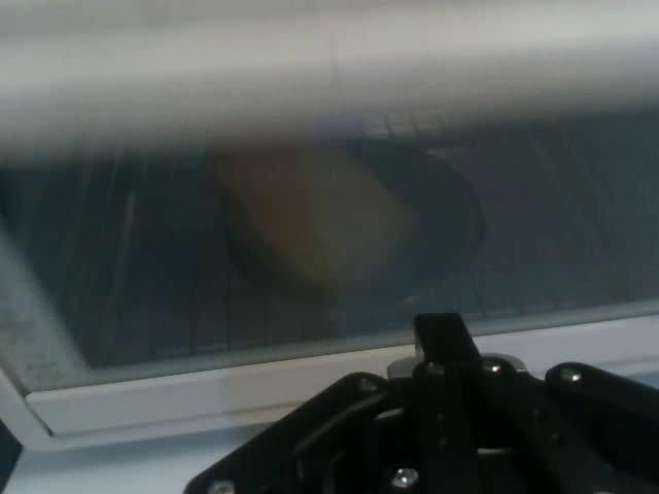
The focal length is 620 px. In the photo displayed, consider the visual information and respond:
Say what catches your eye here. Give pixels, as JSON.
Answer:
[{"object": "door glass", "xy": [155, 289]}, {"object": "dark round dish", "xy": [454, 221]}]

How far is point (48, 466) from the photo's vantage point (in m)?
0.383
